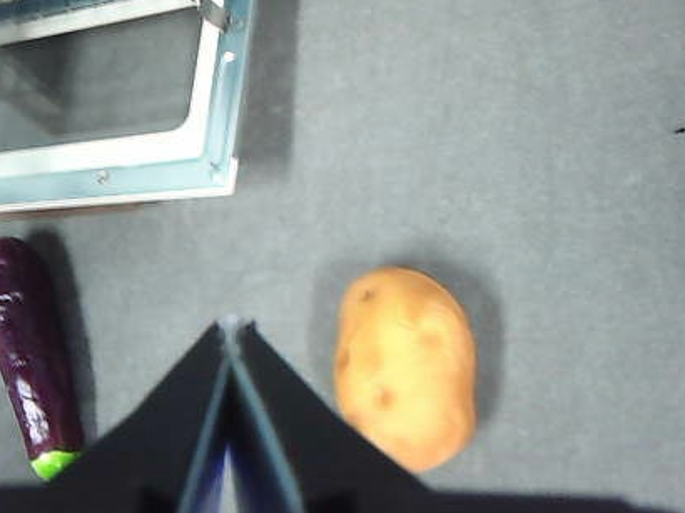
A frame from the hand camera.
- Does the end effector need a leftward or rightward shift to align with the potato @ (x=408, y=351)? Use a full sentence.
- The lateral correction needed for the potato @ (x=408, y=351) is to the right.
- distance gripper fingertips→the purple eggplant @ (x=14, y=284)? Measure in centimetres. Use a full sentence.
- The gap between the jaw tips and the purple eggplant @ (x=14, y=284) is about 36.4 cm.
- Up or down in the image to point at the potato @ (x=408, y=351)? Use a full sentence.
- Per the wrist feed, pointing the jaws at the potato @ (x=408, y=351) needs a move down.
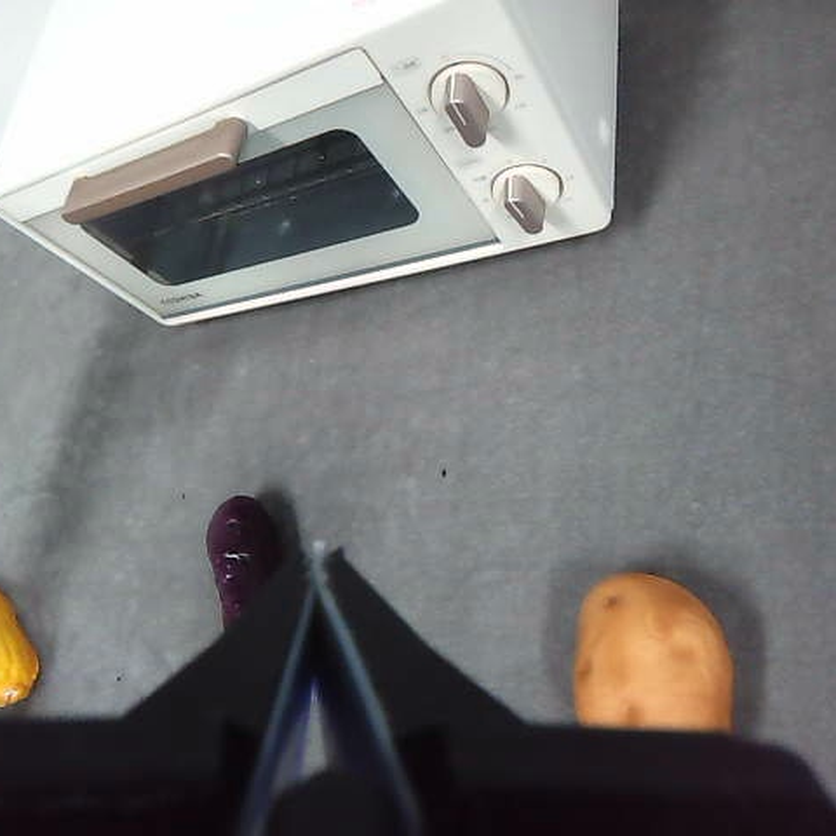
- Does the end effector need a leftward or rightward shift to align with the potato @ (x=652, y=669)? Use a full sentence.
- The lateral correction needed for the potato @ (x=652, y=669) is to the right.
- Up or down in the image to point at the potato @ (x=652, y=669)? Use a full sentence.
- Per the wrist feed, pointing the jaws at the potato @ (x=652, y=669) needs a move down.
